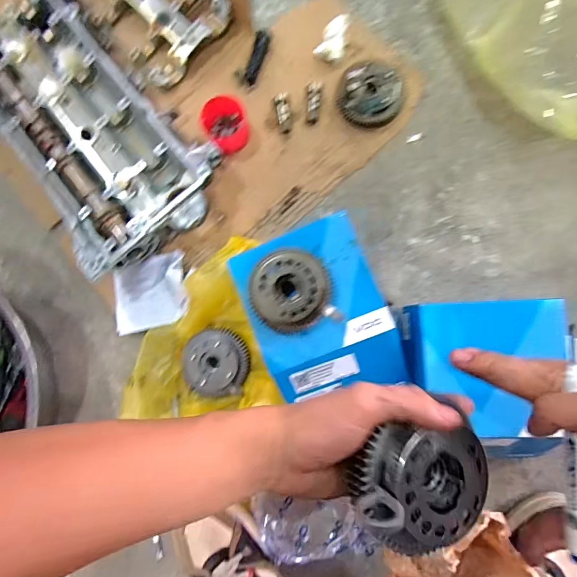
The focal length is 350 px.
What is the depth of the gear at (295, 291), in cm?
39.3
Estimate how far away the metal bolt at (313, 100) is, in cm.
52.3
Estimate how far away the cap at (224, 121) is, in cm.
51.6
